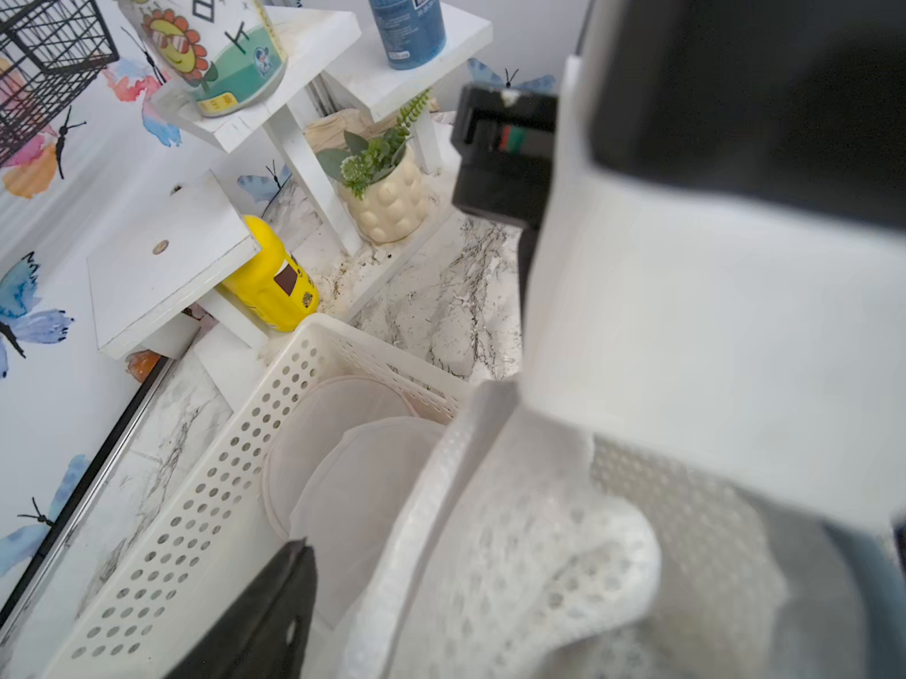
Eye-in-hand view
Operator: To get the white perforated basket @ x=210, y=541 over to the potted plant @ x=381, y=188, would it have to go right or left in the image?
Robot: right
Operator: Is it true that advancing the gripper 210 millimetres would make its fingertips undershoot the potted plant @ x=381, y=188? Return a boolean.
Robot: true
Operator: with the white perforated basket @ x=210, y=541 as reference, is the potted plant @ x=381, y=188 up or down in the image
Robot: up
